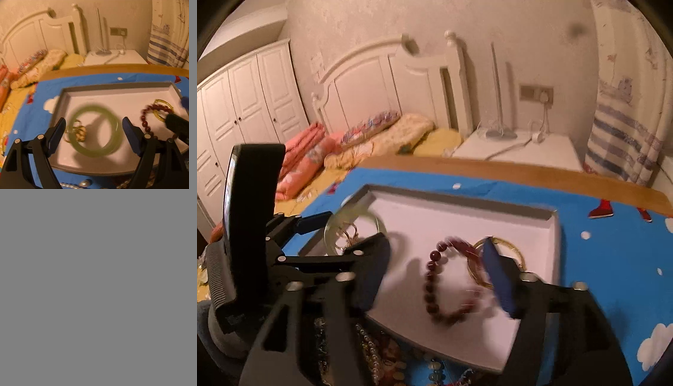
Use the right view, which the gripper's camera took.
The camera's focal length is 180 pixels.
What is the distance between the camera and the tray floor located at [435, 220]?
around 243 mm
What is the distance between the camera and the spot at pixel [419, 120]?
around 961 mm
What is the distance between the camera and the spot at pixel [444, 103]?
around 912 mm
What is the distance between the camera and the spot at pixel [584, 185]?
around 236 mm
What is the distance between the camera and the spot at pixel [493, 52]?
around 594 mm
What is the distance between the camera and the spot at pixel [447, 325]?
around 135 mm
